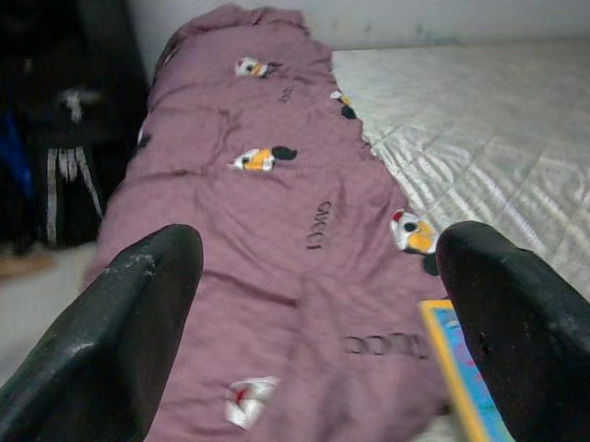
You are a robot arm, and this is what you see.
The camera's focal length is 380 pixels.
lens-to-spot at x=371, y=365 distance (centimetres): 33
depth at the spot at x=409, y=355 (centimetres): 35
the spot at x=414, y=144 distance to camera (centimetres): 77
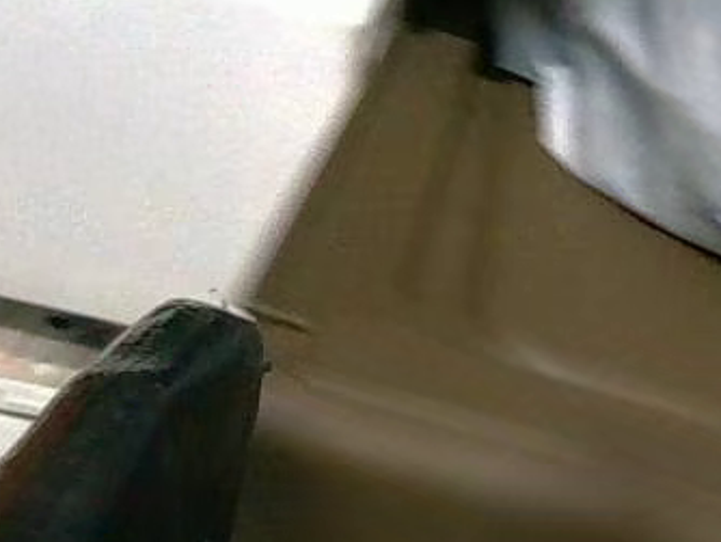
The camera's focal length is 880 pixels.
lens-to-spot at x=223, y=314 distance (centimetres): 9
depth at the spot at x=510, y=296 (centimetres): 23
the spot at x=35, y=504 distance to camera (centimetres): 6
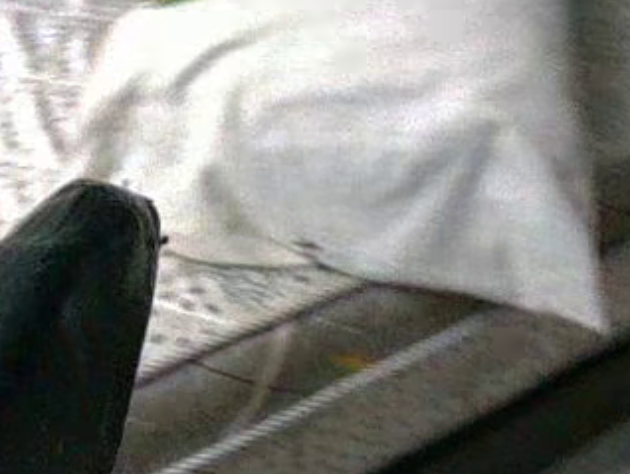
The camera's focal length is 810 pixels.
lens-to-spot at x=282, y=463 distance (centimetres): 57
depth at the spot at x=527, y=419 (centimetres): 71
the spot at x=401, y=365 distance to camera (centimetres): 55
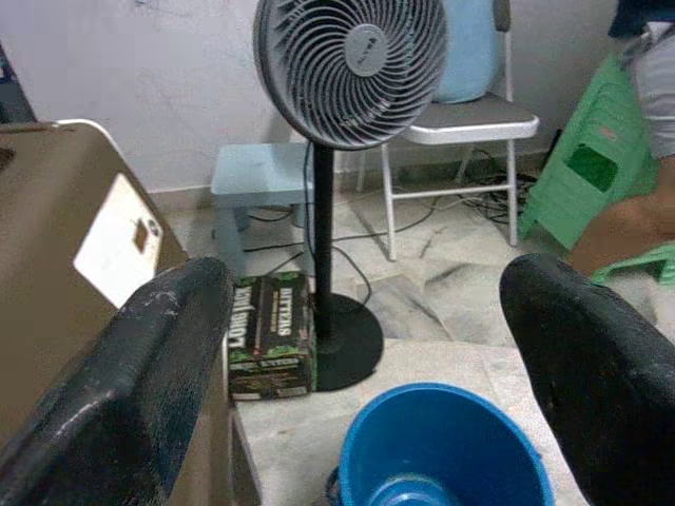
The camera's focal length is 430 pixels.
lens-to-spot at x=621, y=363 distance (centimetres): 6
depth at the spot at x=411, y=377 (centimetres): 95
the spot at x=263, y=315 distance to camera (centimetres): 87
